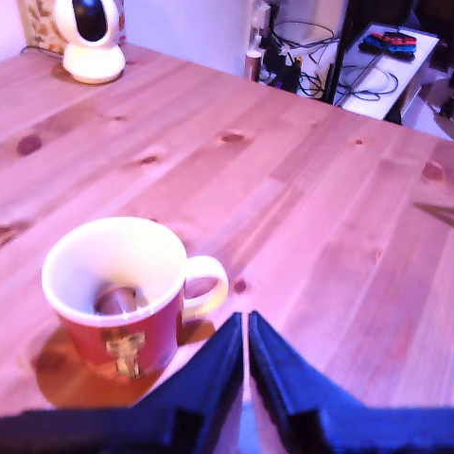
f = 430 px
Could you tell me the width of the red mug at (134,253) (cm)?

9.3 centimetres

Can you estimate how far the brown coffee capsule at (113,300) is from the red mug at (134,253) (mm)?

39 millimetres

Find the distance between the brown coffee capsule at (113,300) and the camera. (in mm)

302 millimetres

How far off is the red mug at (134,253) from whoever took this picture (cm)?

29.2 centimetres

